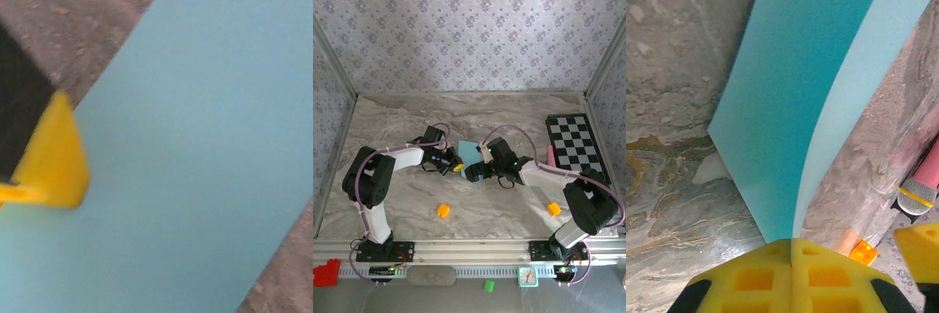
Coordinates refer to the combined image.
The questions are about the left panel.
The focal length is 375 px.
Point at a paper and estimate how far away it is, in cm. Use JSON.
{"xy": [190, 200], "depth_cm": 15.5}
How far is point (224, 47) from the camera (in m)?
0.163
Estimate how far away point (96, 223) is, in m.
0.152
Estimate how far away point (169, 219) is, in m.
0.154
